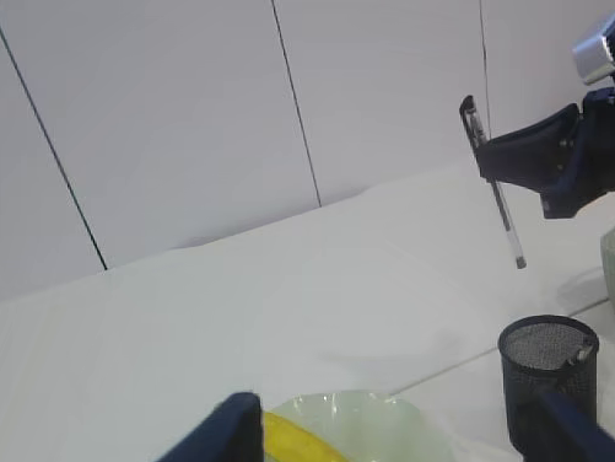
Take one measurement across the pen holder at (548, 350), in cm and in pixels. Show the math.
Actual size ≈ 7.4 cm
Edges: (504, 386), (595, 376)
Apparent size = √((595 - 504)² + (386 - 376)²) = 92 px
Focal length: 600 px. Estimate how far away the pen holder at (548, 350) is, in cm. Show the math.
Depth = focal length · actual size / apparent size = 600 · 7.4 / 92 = 48.3 cm
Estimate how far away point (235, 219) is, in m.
1.084
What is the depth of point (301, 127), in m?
1.063
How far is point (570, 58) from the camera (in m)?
1.237
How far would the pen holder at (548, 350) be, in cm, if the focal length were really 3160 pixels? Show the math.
Depth = focal length · actual size / apparent size = 3160 · 7.4 / 92 = 254.2 cm
